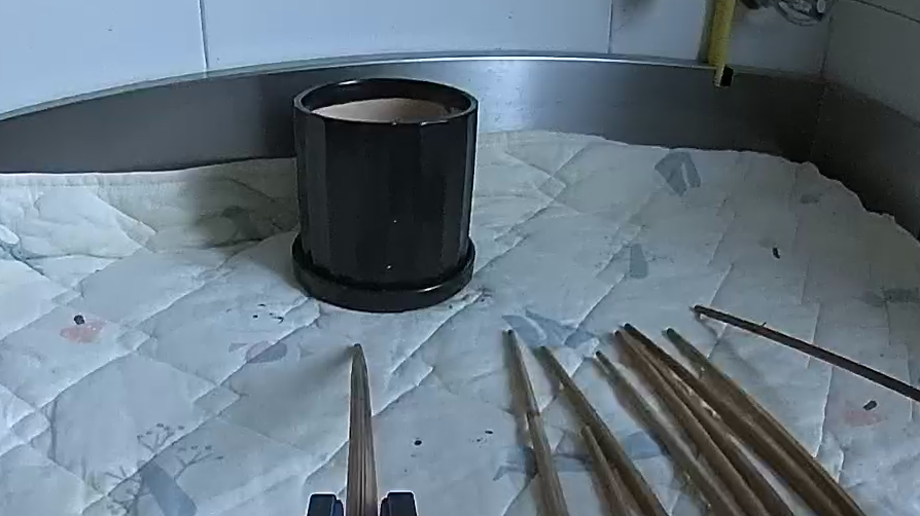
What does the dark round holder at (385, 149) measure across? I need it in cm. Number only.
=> 9.6
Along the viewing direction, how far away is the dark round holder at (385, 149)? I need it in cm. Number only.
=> 30.6
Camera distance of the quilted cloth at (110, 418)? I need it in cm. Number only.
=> 28.5
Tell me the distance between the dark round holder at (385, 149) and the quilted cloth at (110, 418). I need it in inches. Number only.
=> 7.4
